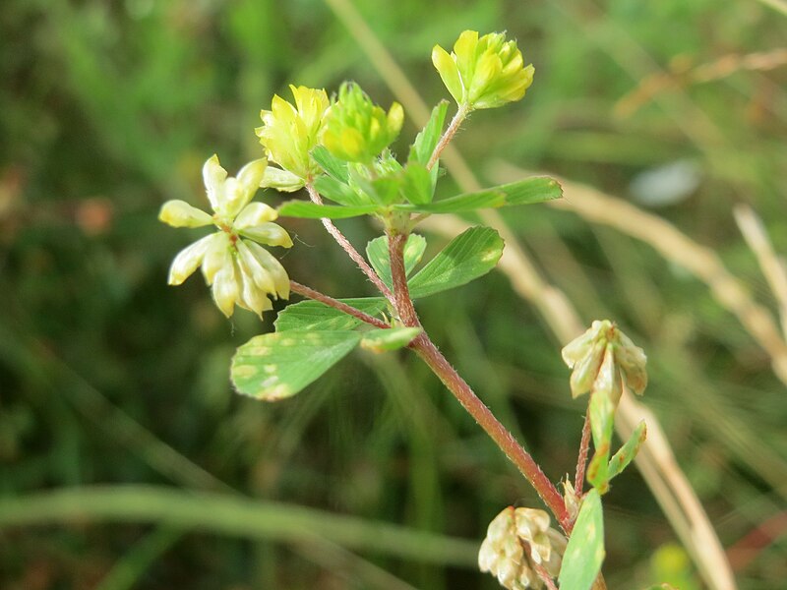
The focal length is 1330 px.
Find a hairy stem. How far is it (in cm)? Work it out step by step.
Location: (464, 389)
Edges: (388, 236), (568, 531)
Span in the image = √((568 − 388)² + (531 − 236)²) = 346 px
True span ≈ 2.0 cm
Depth = focal length × true span / span in the image = 1330 × 2.0 / 346 = 7.7 cm
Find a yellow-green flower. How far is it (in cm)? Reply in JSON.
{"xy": [231, 240], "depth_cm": 7.6}
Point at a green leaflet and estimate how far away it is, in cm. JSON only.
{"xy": [495, 198], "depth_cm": 7.2}
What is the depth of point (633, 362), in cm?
7.6
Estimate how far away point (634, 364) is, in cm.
7.6
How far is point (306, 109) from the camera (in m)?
0.08
